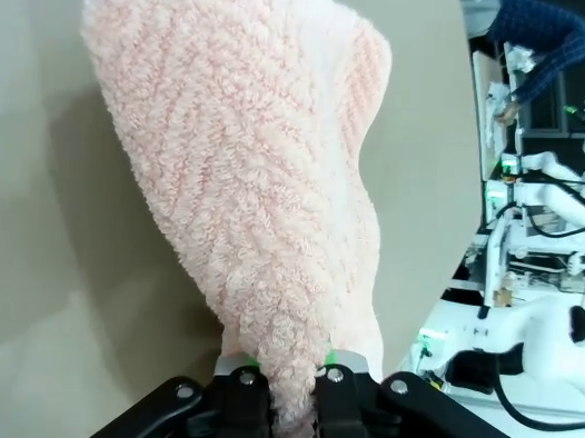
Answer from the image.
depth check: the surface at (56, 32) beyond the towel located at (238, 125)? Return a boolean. True
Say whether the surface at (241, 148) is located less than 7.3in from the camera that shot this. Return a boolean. True
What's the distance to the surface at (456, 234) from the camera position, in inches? 29.1in
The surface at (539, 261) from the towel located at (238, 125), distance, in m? 5.003m
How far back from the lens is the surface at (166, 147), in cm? 10.0cm
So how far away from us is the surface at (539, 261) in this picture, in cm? 412.2cm
